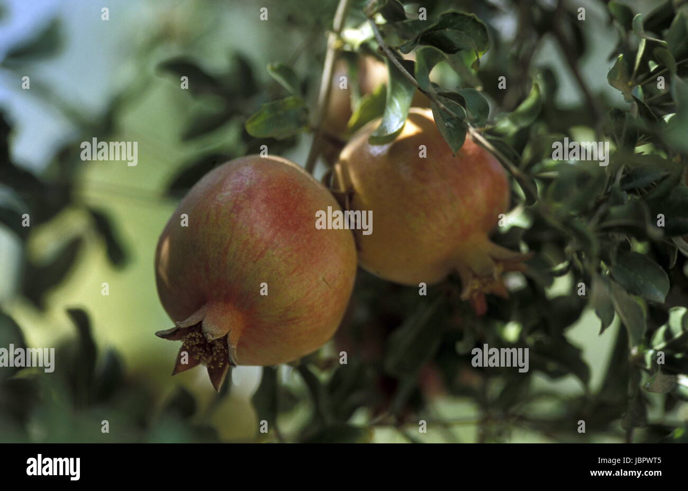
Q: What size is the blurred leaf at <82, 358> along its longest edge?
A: 52 millimetres
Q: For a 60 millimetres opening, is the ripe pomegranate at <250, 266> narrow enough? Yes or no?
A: no
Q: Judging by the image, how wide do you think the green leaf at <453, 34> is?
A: 18 millimetres
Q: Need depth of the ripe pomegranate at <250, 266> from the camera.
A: 394 millimetres
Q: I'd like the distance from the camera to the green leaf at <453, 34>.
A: 402 millimetres
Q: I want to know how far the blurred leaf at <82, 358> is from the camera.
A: 519 millimetres
